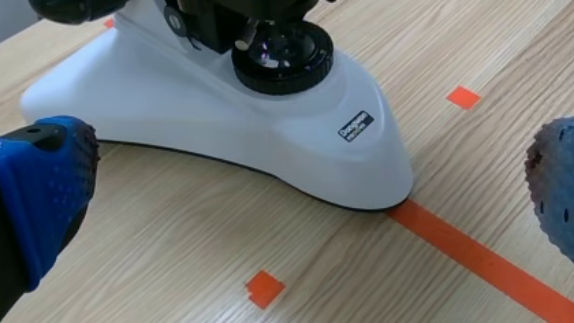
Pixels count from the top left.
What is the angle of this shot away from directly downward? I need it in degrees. 41 degrees
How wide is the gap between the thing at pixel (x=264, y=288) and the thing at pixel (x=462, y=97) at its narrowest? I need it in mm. 197mm
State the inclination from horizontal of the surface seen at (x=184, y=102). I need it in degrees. 33 degrees
